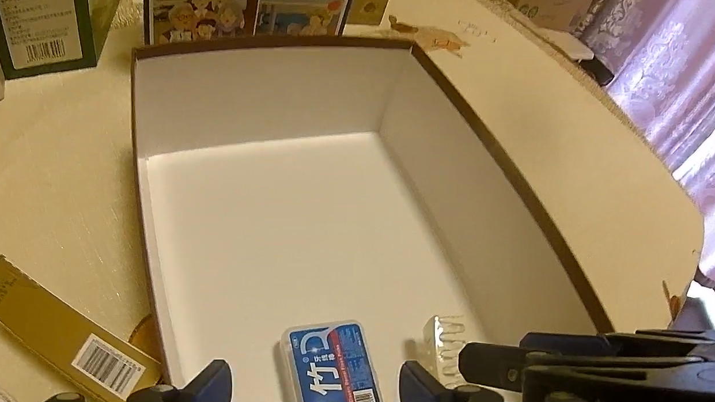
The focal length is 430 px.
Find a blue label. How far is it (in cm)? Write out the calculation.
Position in the image: (333, 375)
Opposite edges: (300, 392), (373, 374)
Apparent size = sqrt((373 - 300)^2 + (392 - 374)^2) = 75 px
Actual size: about 4.8 cm
Depth = focal length * actual size / apparent size = 430 * 4.8 / 75 = 27.5 cm
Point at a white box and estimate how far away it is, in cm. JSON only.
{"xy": [317, 180], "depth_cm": 38.9}
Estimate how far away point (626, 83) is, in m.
1.226
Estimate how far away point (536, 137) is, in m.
0.532
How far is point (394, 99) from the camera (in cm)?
39.8
